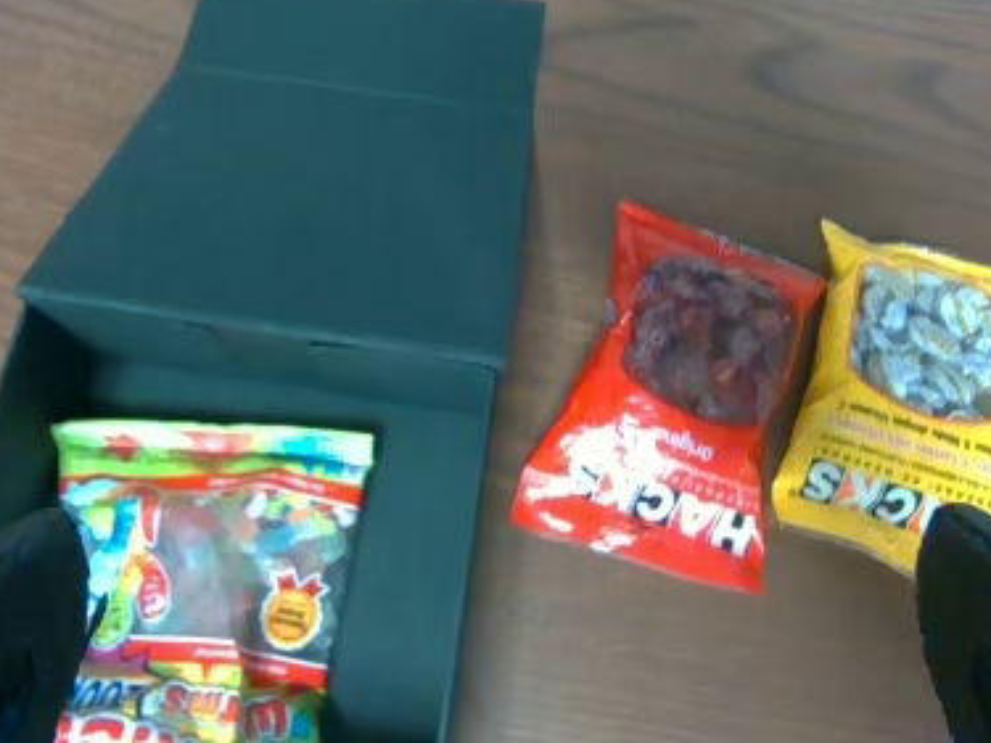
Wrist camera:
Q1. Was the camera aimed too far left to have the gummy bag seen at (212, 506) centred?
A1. no

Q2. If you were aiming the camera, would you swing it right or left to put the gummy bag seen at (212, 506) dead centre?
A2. left

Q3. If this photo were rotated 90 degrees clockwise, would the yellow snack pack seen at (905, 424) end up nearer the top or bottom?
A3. bottom

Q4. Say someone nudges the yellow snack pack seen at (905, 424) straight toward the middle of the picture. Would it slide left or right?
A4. left

